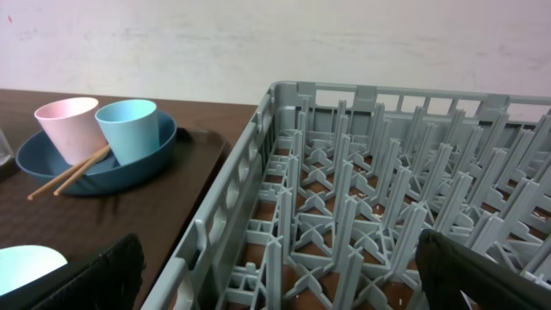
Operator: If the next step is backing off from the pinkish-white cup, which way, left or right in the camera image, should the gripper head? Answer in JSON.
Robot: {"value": "right"}
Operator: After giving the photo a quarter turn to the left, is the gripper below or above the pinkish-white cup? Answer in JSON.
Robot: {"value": "above"}
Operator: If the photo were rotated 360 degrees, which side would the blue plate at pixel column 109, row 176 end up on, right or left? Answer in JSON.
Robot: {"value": "left"}
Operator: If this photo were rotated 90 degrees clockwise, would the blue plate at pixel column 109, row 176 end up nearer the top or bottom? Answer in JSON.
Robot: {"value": "top"}
